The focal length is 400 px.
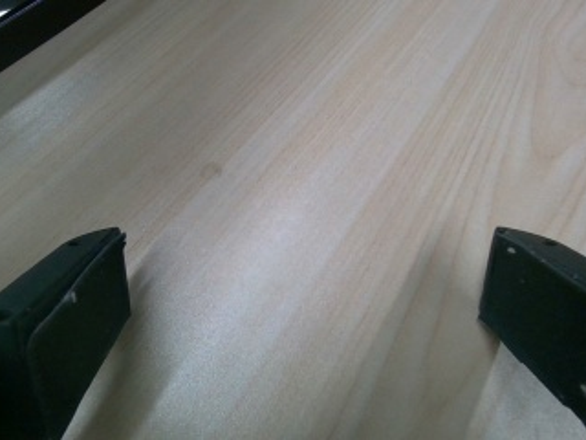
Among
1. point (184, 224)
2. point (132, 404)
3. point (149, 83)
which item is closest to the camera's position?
point (132, 404)

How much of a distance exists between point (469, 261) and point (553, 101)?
7.2 cm

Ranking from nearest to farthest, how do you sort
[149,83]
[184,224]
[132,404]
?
[132,404], [184,224], [149,83]

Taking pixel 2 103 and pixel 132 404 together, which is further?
pixel 2 103

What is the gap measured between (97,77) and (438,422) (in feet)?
0.47

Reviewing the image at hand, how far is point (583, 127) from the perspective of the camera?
0.444 feet

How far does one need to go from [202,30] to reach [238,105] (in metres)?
0.04

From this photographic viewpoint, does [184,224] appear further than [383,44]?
No

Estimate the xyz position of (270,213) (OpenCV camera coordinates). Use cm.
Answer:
(-0.7, -0.2, 11.2)

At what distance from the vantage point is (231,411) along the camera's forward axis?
0.09 m

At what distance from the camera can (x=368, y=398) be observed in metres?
0.09

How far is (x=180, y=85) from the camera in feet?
0.43

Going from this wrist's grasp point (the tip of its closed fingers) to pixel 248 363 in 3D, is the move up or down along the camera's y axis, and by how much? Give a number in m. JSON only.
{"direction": "down", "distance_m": 0.026}

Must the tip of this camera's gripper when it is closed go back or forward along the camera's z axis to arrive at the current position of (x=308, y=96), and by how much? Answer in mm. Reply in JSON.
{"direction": "forward", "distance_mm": 19}

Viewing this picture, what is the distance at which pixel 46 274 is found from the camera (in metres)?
0.06

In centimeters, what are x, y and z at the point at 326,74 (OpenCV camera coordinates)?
(1.1, -5.0, 13.9)

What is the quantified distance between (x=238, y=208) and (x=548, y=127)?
0.342 ft

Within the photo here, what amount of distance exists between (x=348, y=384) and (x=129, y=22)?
5.65 inches

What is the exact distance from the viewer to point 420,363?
9.6 cm

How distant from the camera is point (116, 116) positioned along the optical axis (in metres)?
0.12

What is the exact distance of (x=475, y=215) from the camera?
116mm

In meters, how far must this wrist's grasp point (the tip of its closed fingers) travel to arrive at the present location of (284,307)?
0.02

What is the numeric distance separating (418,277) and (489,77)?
0.271ft

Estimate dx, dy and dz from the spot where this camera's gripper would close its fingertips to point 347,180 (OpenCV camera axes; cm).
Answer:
(1.4, -1.9, 0.5)

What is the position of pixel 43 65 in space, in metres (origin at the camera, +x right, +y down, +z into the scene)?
(-0.087, -0.054, 0.132)

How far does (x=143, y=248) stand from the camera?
10.4 centimetres

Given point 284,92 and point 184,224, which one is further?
point 284,92
